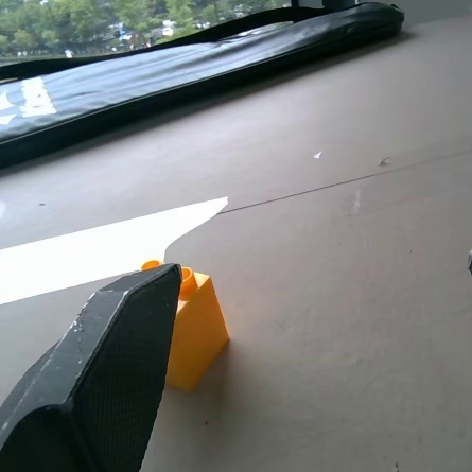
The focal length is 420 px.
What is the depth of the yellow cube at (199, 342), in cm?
16.6
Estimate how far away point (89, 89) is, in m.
0.498
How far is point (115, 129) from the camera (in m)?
0.464
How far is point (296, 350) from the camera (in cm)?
17.0
